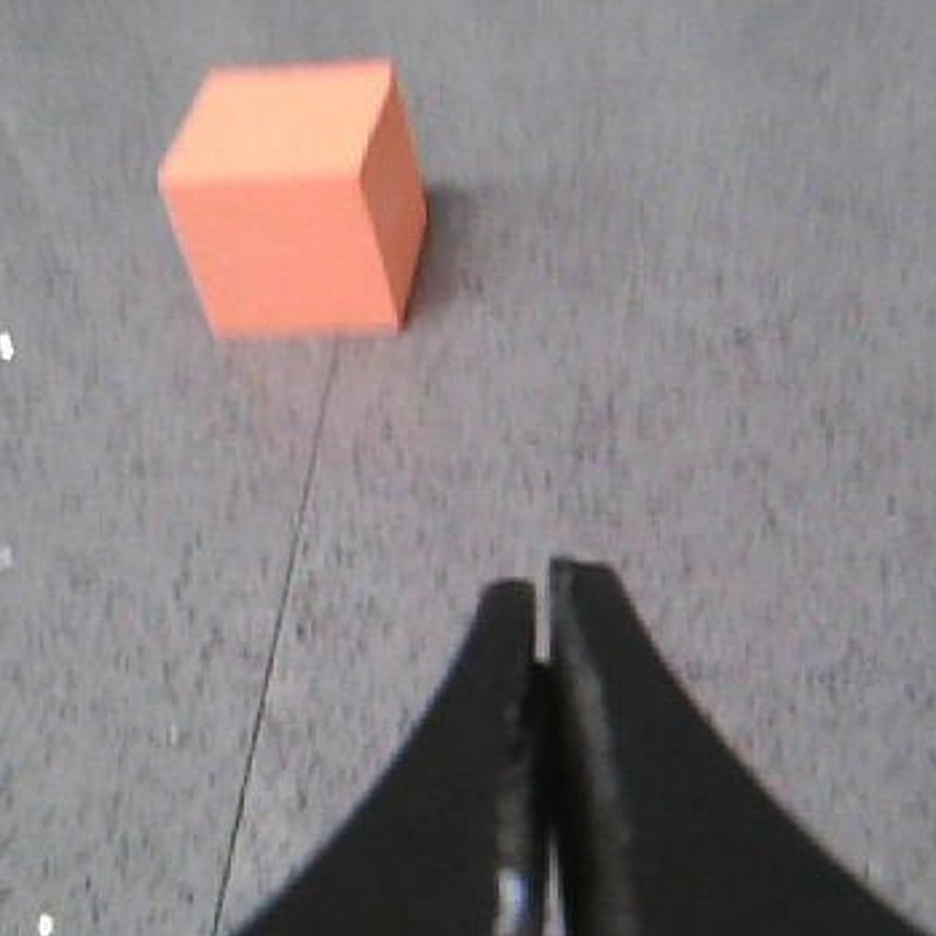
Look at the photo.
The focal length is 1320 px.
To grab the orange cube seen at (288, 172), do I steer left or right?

Left, I think.

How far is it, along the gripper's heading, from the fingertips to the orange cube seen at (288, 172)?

26.8 cm from the fingertips.

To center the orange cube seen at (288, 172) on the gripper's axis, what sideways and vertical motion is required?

Move 7.3 cm to the left and 2.5 cm down.

